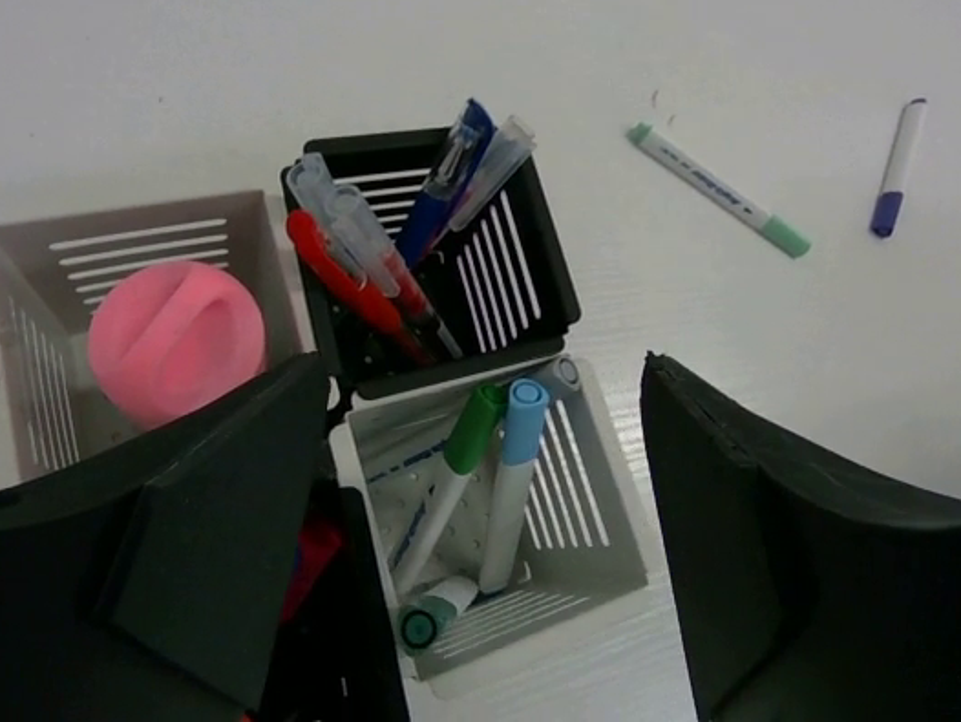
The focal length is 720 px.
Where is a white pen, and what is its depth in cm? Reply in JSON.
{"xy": [642, 136], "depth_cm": 40.3}
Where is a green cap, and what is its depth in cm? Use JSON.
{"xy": [468, 443], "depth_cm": 22.7}
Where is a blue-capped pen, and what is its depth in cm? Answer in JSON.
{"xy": [472, 132], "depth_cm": 23.6}
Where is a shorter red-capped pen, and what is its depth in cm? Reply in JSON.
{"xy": [362, 297], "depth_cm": 22.1}
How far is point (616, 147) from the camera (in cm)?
40.4
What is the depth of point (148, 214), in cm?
21.3
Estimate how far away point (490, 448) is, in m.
0.298
